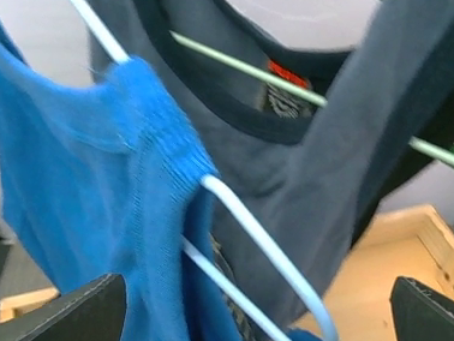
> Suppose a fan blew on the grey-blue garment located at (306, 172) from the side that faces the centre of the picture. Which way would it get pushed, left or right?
right
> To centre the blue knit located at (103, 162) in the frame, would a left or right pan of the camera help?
left
